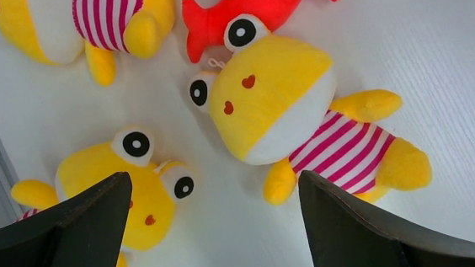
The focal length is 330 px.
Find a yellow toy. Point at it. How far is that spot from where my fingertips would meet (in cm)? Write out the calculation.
Where the fingertips would meet: at (213, 180), depth ≈ 14.9 cm
Yellow toy: at (269, 104), depth ≈ 25.3 cm
Ahead = object depth - fingertip depth = 25.3 - 14.9 = 10.4 cm
Right of the fingertips ≈ 4.4 cm
Down from the fingertips ≈ -4.5 cm
Total distance = √(ahead² + right² + down²) = √(10.4² + 4.4² + (-4.5)²) = 12.2 cm
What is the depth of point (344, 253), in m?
0.097
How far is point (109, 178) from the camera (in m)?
0.135
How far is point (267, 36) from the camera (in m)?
0.274
